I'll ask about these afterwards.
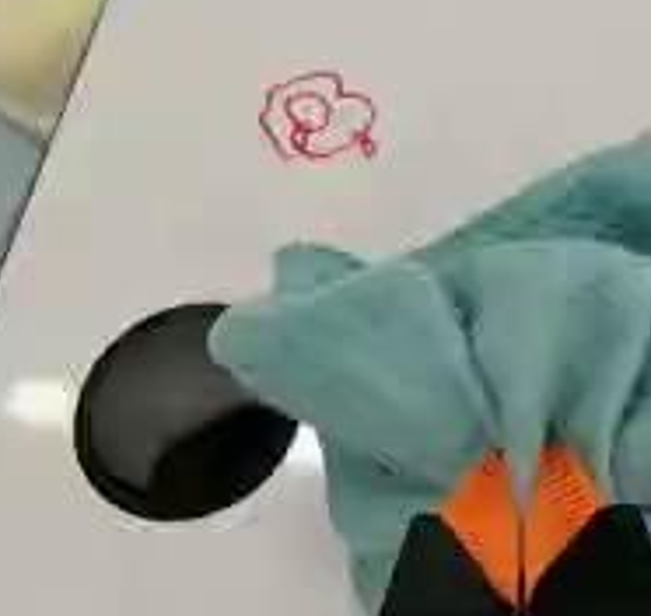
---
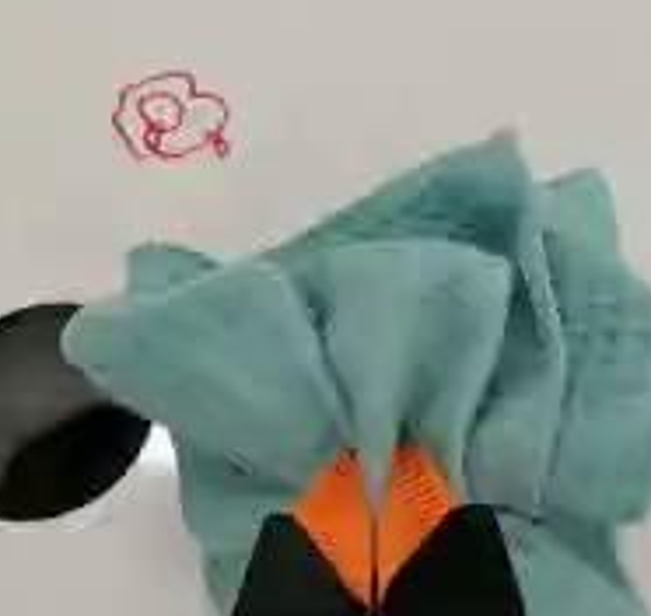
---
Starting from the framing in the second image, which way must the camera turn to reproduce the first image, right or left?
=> Left.
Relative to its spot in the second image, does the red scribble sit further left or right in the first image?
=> Right.
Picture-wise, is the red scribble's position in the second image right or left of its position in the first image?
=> Left.
